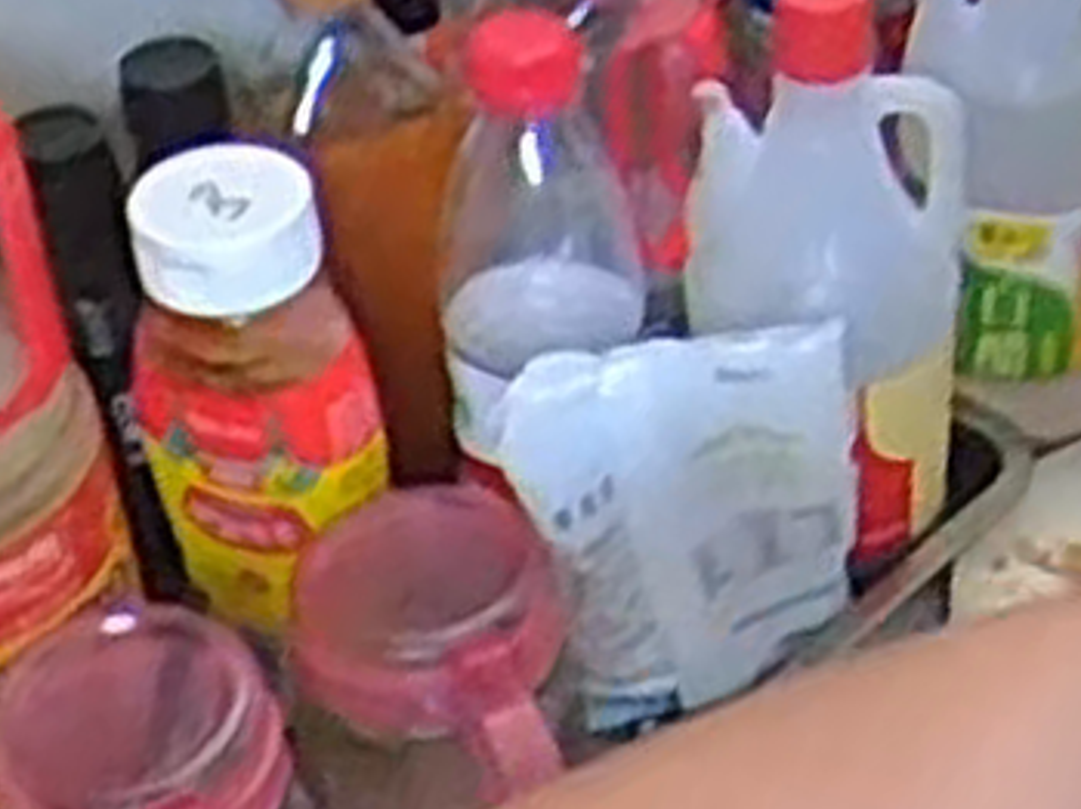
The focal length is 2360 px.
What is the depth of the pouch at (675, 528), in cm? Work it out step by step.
Edges: (657, 336), (657, 723)
Actual size ≈ 11.7 cm
Size in the image = 723 − 336 = 387 px
Depth = focal length × actual size ÷ size in the image = 2360 × 11.7 ÷ 387 = 71.3 cm
